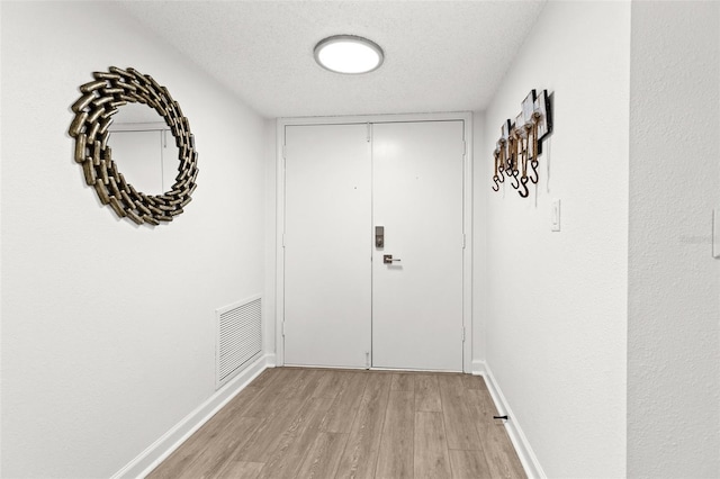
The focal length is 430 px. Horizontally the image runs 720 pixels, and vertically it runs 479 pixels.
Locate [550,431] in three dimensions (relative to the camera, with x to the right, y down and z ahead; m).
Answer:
(0.82, 0.83, 1.85)

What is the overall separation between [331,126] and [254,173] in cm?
79

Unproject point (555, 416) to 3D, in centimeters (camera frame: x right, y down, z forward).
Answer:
(82, 74, 179)

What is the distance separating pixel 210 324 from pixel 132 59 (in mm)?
1630

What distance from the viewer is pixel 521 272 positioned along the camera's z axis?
92.7 inches

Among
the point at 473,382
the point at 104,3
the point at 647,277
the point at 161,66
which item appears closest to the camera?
the point at 647,277

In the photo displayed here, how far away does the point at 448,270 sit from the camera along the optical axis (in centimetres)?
368

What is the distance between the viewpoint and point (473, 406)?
2943mm

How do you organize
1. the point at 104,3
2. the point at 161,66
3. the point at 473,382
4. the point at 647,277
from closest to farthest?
the point at 647,277 < the point at 104,3 < the point at 161,66 < the point at 473,382

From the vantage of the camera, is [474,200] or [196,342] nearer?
[196,342]

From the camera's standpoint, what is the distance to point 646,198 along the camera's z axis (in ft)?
3.81

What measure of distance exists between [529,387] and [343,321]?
1913 mm

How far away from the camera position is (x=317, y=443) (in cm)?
243

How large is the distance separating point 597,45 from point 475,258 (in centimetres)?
244

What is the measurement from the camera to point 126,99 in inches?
76.3

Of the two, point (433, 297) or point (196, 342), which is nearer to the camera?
point (196, 342)

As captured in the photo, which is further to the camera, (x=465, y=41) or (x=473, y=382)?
(x=473, y=382)

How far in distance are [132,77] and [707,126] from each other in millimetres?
2213

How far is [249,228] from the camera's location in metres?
3.52

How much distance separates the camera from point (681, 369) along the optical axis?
3.85 ft

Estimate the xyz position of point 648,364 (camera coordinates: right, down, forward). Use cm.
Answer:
(79, 34, 117)

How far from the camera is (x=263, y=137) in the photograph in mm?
3834

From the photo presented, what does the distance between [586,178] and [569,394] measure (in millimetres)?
810
